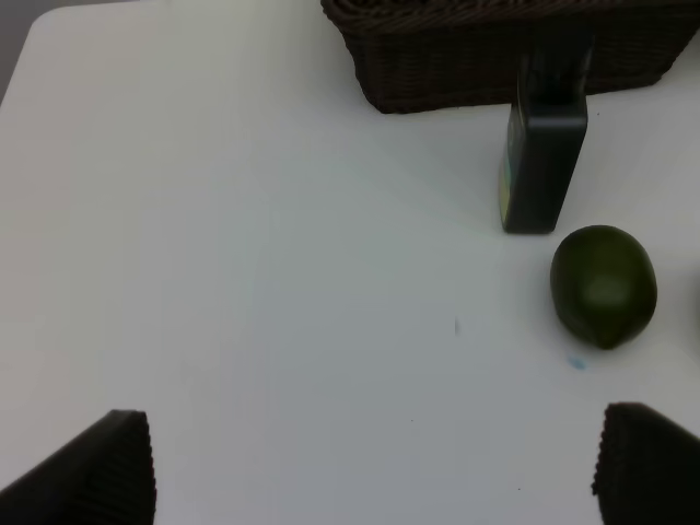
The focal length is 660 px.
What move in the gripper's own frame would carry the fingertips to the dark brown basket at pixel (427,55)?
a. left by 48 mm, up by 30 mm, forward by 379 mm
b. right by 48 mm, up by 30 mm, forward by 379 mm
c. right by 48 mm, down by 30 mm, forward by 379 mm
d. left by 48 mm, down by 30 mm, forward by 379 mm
b.
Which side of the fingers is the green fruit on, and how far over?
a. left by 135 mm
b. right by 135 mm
b.
